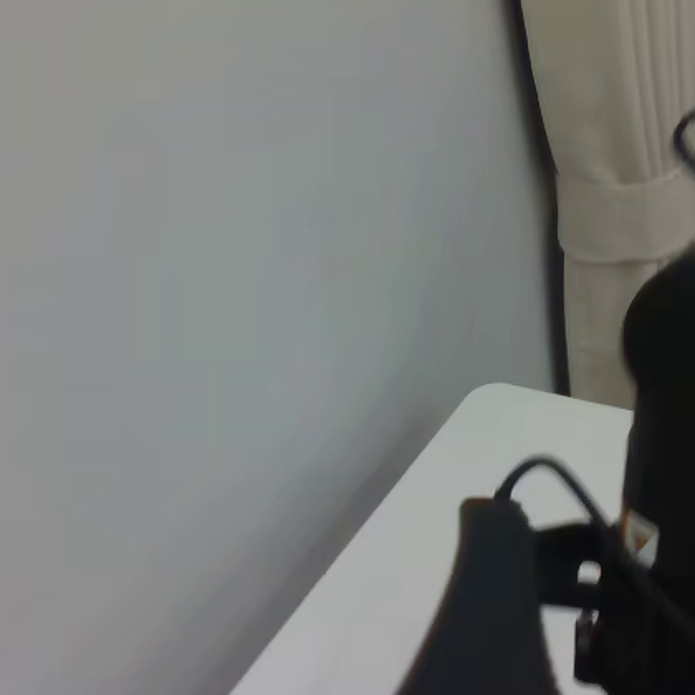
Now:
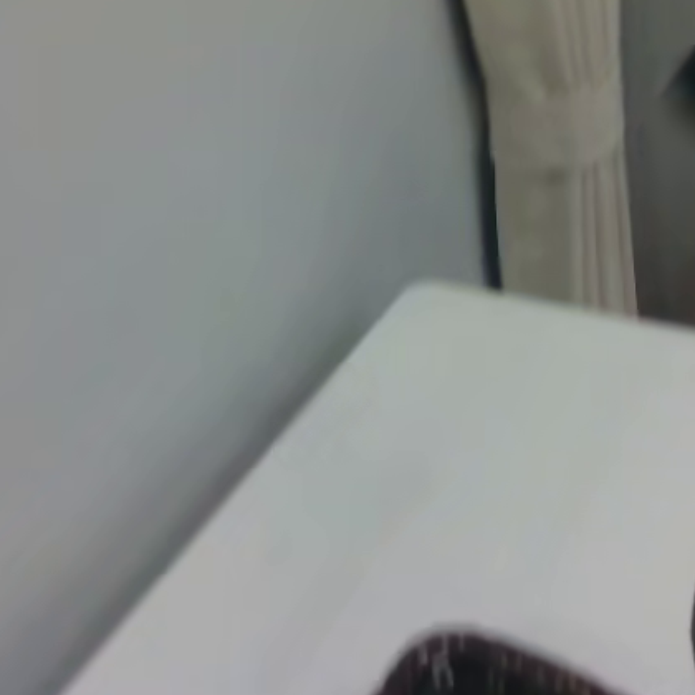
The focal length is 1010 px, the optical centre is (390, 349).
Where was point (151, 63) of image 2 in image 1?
[207, 157]
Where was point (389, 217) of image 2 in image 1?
[453, 309]
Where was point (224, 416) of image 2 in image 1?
[276, 524]
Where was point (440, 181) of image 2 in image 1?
[506, 270]
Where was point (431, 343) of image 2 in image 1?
[499, 447]
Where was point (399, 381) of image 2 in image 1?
[465, 490]
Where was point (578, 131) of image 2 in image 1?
[653, 219]
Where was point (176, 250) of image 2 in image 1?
[229, 350]
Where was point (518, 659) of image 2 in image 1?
out of view
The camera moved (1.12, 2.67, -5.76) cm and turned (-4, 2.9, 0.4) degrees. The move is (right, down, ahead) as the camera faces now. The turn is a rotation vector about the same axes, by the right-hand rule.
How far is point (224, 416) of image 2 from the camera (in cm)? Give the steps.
In image 1: (276, 524)
Lens distortion: small
With the camera's turn undone = (276, 524) rotated by (4, -2.9, -0.4) degrees = (226, 454)
Shift in y = 454 - 416 = 38 px
Pixels from centre = 454 - 349 = 105 px
Depth = (focal length * move down - pixels from centre * move ahead) / shift = (1010 * 2.67 - 105 * (-5.76)) / 38 = (2696.7 - (-604.8)) / 38 = 3301.5 / 38 = 86.9 cm
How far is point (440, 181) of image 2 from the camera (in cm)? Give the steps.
In image 1: (506, 270)
Lens distortion: small
With the camera's turn undone = (506, 270) rotated by (4, -2.9, -0.4) degrees = (454, 198)
Shift in y = 198 - 181 = 17 px
Pixels from centre = 198 - 349 = -151 px
Depth = (focal length * move down - pixels from centre * move ahead) / shift = (1010 * 2.67 - (-151) * (-5.76)) / 17 = (2696.7 - 869.76) / 17 = 1826.94 / 17 = 107.5 cm
